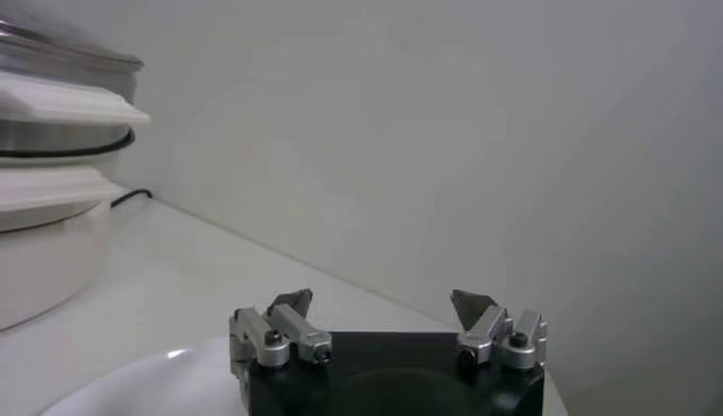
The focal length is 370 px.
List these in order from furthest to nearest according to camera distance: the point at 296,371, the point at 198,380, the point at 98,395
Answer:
the point at 198,380 > the point at 98,395 > the point at 296,371

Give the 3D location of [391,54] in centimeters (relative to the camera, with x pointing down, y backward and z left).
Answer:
(-19.5, -46.6, -3.2)

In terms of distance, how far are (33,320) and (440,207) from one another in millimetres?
424

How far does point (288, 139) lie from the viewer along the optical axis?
52.4 cm

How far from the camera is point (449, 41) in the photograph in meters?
0.445

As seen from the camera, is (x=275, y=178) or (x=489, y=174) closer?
(x=489, y=174)

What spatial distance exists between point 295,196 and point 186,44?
11.11 inches

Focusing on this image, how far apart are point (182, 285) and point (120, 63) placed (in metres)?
0.240

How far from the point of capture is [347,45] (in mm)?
483

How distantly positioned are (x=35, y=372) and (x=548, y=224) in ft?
1.671

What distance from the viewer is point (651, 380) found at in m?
0.456

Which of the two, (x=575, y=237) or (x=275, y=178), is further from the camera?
(x=275, y=178)

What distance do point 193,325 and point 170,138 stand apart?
336 millimetres

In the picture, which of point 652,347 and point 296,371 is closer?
point 296,371

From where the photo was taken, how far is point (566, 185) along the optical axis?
0.439 metres

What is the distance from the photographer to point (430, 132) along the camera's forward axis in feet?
1.536

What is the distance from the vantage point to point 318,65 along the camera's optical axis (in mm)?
500

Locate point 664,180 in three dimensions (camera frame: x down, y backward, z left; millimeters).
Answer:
(-33, -413, -337)

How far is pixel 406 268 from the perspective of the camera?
50.9 centimetres

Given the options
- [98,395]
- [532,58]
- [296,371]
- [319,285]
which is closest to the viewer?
[296,371]

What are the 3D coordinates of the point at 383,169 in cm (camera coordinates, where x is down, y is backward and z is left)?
(-5.4, -49.3, -2.4)

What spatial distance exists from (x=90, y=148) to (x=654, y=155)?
1.806 feet

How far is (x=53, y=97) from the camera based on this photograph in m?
0.213
